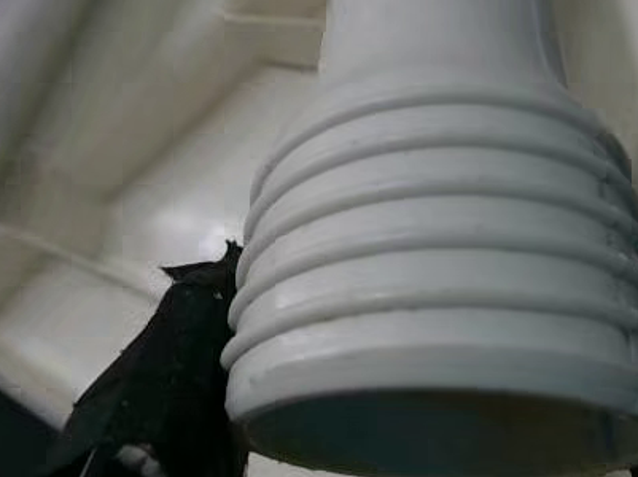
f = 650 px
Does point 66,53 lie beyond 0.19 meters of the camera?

Yes.

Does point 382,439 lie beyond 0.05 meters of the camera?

Yes.

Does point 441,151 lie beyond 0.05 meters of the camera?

Yes.

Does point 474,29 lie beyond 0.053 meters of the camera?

Yes.

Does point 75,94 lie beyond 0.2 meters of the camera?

Yes.

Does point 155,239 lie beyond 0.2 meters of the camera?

Yes.

